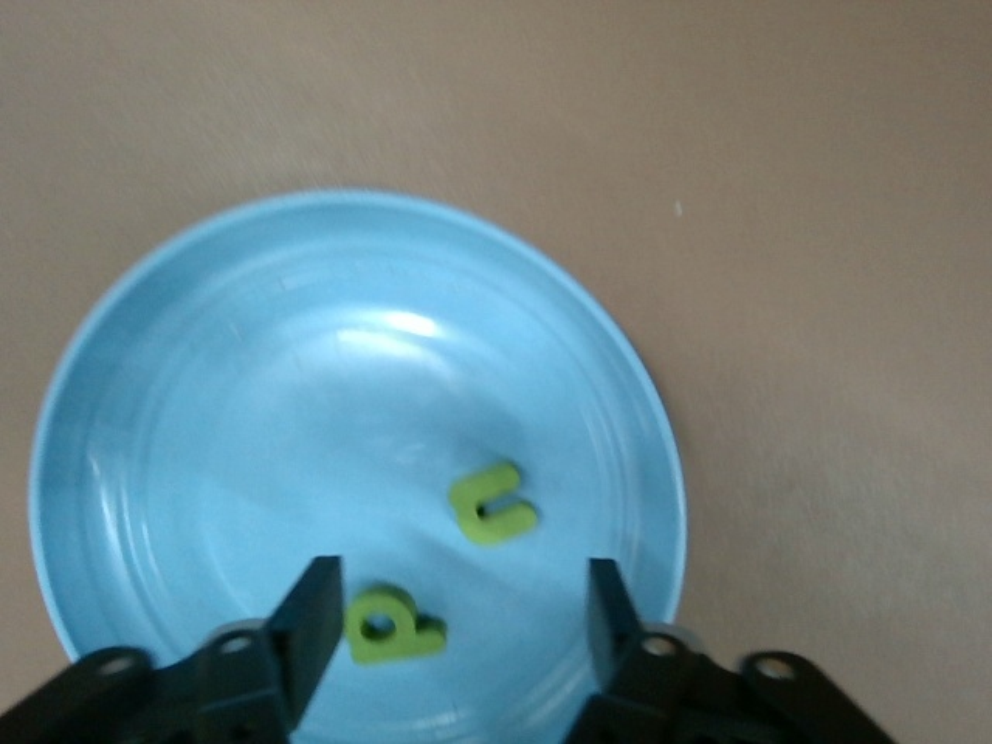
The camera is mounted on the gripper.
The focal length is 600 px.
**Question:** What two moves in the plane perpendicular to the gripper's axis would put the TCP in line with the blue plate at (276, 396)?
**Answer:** Left: 63 millimetres and up: 54 millimetres

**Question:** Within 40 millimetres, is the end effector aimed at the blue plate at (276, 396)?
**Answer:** No

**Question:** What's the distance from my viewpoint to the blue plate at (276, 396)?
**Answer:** 196 millimetres

